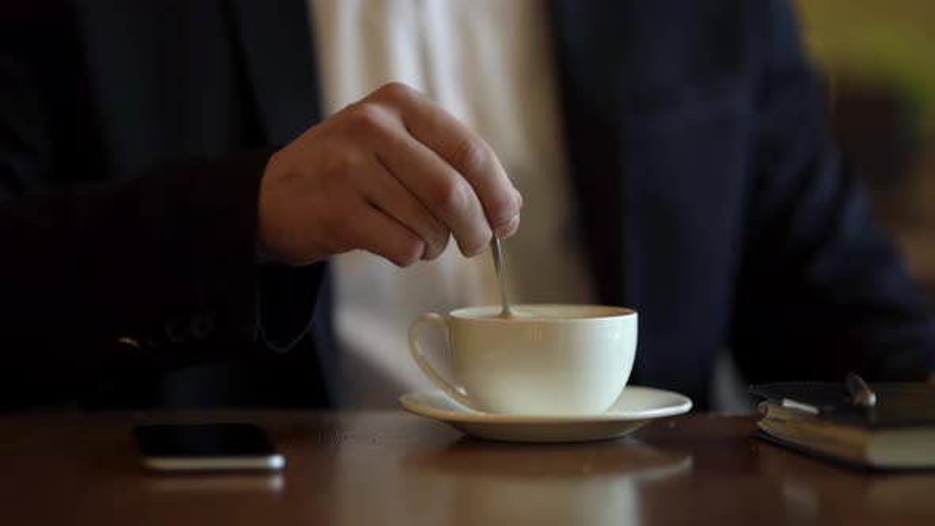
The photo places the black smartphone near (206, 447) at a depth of 940mm.
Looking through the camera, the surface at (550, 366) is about 984mm away.
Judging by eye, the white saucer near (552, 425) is 977mm from the camera.
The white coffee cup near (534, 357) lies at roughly 982mm from the camera.
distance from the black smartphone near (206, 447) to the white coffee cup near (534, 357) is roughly 176mm
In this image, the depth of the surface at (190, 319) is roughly 1110mm.
